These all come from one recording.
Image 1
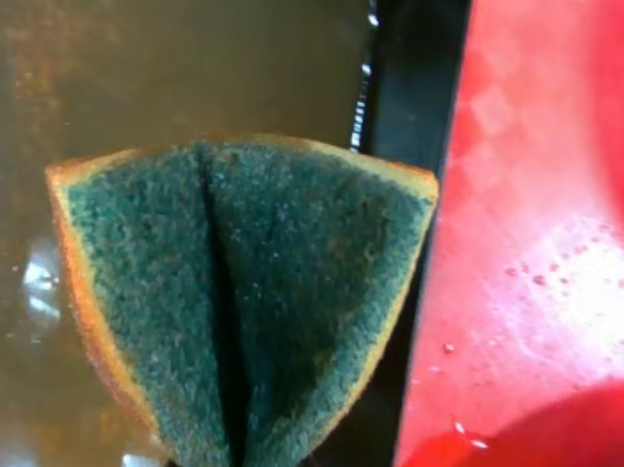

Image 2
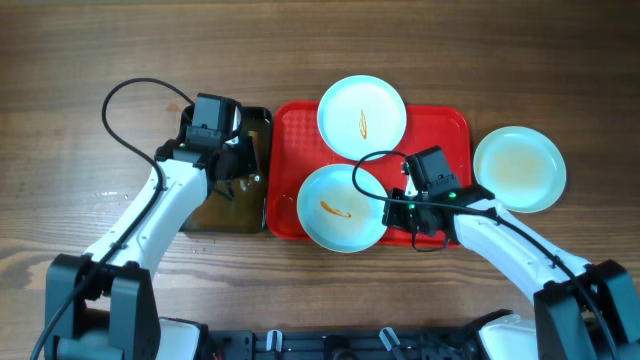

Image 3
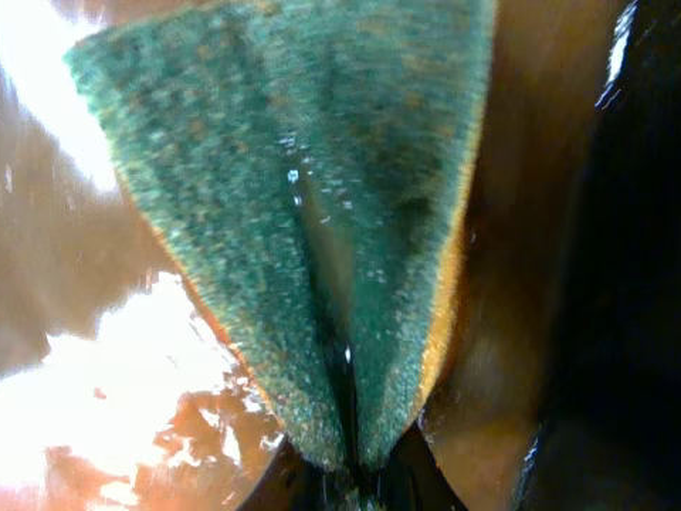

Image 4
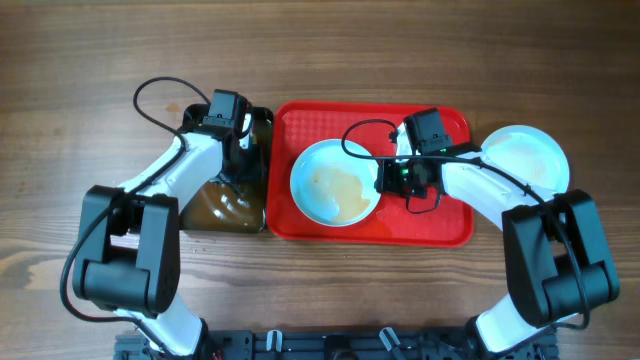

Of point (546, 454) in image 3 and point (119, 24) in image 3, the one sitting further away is point (546, 454) in image 3.
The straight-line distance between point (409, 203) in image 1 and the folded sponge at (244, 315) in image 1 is 2.7 centimetres.
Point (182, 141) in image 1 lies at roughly 15.7 centimetres from the camera.
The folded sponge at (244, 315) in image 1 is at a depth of 8.0 centimetres.
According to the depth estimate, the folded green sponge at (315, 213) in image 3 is 8.8 centimetres from the camera.
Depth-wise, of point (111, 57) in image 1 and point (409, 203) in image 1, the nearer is point (409, 203) in image 1.
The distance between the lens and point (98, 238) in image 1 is 6.9 centimetres.
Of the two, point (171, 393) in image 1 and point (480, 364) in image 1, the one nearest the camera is point (171, 393) in image 1.
